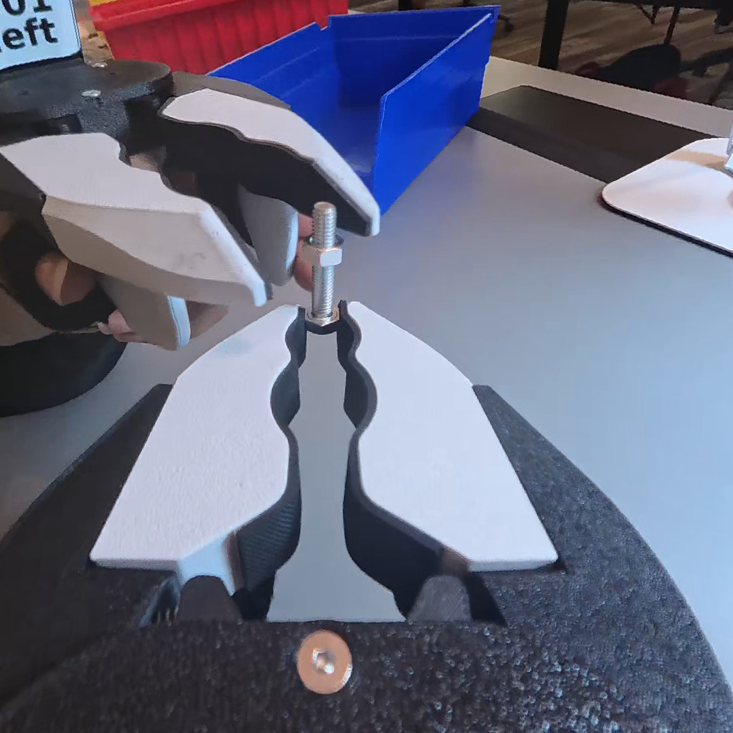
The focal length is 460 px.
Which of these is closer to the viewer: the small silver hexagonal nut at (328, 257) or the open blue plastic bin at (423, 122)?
The small silver hexagonal nut.
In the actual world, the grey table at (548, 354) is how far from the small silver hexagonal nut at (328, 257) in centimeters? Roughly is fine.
20 centimetres.
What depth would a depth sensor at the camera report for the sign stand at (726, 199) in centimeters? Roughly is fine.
37 centimetres.
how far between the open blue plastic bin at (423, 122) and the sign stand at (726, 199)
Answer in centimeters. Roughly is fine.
24 centimetres.
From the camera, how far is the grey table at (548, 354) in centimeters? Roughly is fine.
28 centimetres.
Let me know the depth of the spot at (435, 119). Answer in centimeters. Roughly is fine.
43 centimetres.
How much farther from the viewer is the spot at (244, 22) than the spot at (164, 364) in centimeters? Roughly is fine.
38 centimetres.
